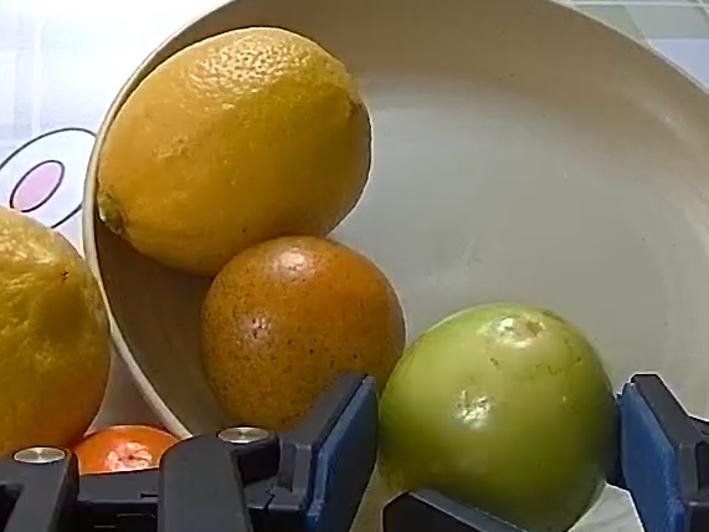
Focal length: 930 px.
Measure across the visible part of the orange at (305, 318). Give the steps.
Physical span ≈ 4.2 cm
Edges: (204, 373), (384, 276)
Apparent span = √((384 - 204)² + (373 - 276)²) = 204 px
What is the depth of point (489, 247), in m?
0.252
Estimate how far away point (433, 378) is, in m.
0.148
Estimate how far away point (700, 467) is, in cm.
10.9
